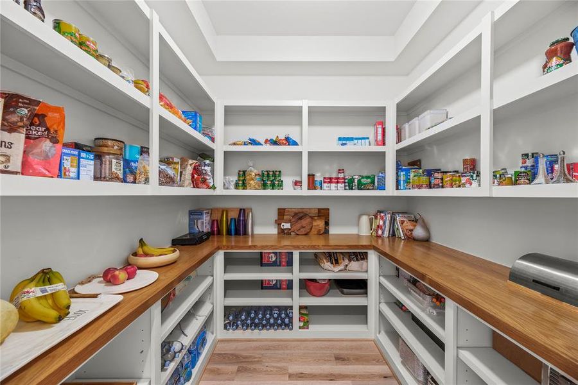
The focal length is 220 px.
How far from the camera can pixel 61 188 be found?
70 cm

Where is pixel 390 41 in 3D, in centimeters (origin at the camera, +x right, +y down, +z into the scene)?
(96, -143, 208)

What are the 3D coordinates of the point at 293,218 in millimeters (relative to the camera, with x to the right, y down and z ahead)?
(46, 287, 2428)

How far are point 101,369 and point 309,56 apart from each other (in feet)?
8.42

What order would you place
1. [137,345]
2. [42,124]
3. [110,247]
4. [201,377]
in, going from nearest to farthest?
[42,124]
[137,345]
[110,247]
[201,377]

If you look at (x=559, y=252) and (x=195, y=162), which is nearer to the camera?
(x=559, y=252)

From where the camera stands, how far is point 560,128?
1.09m

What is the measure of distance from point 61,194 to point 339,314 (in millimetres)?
2271

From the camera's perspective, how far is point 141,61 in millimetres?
1481

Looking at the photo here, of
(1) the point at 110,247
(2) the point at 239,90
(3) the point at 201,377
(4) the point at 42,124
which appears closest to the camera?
(4) the point at 42,124

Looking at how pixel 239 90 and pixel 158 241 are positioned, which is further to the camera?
pixel 239 90

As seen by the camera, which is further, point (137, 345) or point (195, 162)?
point (195, 162)

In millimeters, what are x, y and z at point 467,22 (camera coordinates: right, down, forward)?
(1273, -1214, 1574)

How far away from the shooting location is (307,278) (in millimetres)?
2051

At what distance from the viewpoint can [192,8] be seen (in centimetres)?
154

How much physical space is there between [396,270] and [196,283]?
168 centimetres

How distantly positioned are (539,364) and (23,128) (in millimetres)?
2114

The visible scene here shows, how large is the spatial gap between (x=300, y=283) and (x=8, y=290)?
78.8 inches

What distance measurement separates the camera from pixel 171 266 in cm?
135

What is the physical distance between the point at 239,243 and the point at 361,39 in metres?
2.22

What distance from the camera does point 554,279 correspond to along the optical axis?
0.92 metres

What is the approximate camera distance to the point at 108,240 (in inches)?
49.2

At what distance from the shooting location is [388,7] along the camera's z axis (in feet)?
5.88
